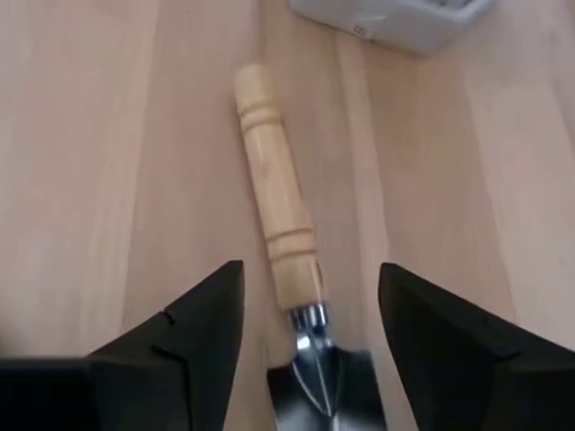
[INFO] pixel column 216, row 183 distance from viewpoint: 149 millimetres
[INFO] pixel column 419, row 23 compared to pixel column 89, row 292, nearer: Pixel column 89, row 292
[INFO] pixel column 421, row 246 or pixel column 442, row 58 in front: Pixel column 421, row 246
